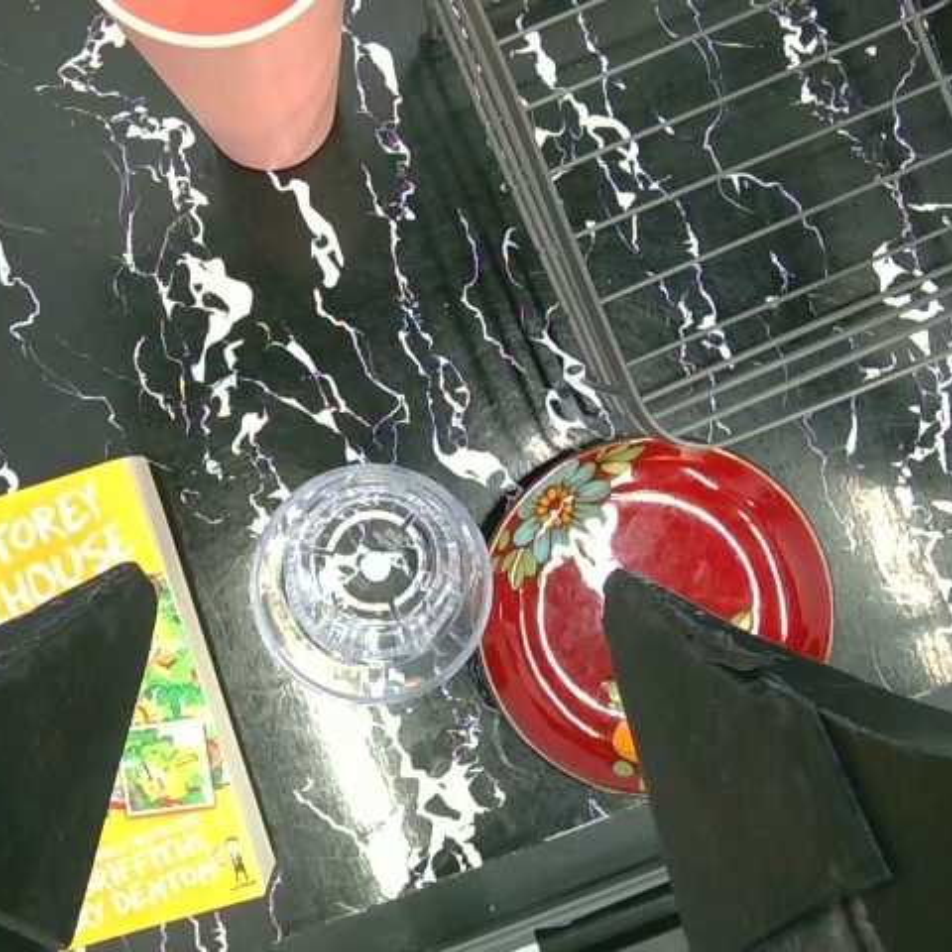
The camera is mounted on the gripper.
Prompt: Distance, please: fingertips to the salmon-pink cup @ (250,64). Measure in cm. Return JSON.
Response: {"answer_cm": 18.6}

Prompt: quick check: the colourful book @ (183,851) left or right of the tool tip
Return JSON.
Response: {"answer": "left"}

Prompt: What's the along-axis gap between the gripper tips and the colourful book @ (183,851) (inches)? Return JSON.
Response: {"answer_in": 0.4}

